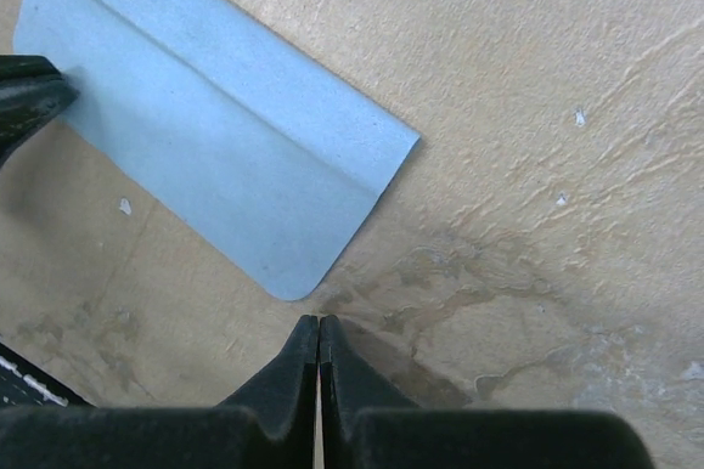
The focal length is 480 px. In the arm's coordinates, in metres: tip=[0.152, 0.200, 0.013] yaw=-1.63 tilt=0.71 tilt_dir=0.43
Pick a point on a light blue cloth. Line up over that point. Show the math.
Light blue cloth: pixel (251, 141)
Going straight down, the gripper lands at: (325, 320)
Offset right in the picture ~ -0.022 m
Offset up in the picture ~ 0.055 m
Picture right, in the arm's axes = (cos(yaw), sin(yaw)) = (cos(-1.63), sin(-1.63)) = (-0.059, -0.998)
Picture up, in the arm's axes = (-sin(yaw), cos(yaw)) = (0.998, -0.059)
Move = offset right * picture right + offset up * picture up = -0.022 * (-0.059, -0.998) + 0.055 * (0.998, -0.059) = (0.056, 0.019) m
Target = tip + move = (0.152, 0.200) + (0.056, 0.019) = (0.208, 0.219) m
Distance to move = sqrt(0.056**2 + 0.019**2) = 0.059 m
Lined up before moving (within 0.02 m)? 0.059 >= 0.02, so no
